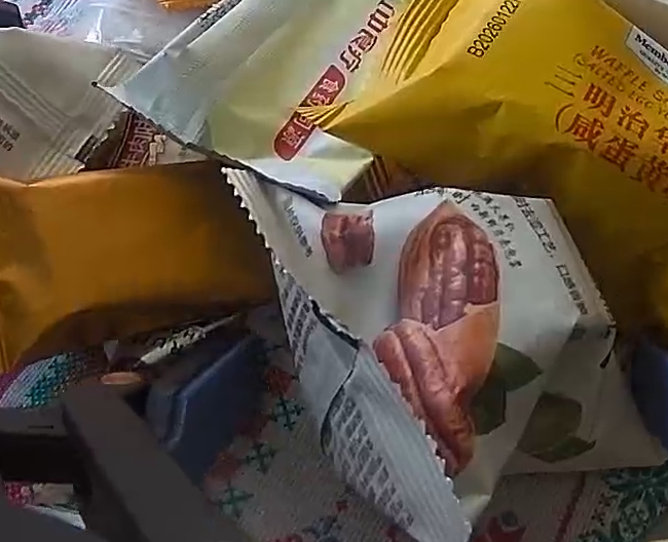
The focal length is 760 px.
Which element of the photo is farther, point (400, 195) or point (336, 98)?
point (336, 98)

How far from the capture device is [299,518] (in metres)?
0.15

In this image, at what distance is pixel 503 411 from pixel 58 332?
0.09 meters

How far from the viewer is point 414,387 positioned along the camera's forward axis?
116mm

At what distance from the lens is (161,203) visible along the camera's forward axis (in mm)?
160

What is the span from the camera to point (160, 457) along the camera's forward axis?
0.08 m

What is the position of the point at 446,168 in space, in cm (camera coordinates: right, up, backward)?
(2.1, 1.9, -14.1)

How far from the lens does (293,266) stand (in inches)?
5.29

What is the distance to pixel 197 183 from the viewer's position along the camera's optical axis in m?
0.17

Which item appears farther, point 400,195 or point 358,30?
point 358,30

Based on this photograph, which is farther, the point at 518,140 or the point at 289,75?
the point at 289,75

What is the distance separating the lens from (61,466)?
0.09 m

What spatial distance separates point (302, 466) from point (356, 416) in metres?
0.04

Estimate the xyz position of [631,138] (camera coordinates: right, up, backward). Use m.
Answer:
(0.054, 0.023, -0.130)

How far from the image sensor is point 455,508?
4.10 inches

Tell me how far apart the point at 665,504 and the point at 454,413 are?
66 millimetres

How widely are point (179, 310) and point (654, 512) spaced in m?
0.11

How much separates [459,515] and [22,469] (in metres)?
0.06

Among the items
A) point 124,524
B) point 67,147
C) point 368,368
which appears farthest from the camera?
point 67,147

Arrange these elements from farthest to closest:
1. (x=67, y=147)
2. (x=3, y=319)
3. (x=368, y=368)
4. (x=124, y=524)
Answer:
(x=67, y=147), (x=3, y=319), (x=368, y=368), (x=124, y=524)

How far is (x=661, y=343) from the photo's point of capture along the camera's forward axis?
0.12 meters

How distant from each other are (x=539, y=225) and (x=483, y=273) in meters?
0.01

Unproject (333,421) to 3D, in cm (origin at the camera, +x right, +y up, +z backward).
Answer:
(0.0, -2.5, -12.8)
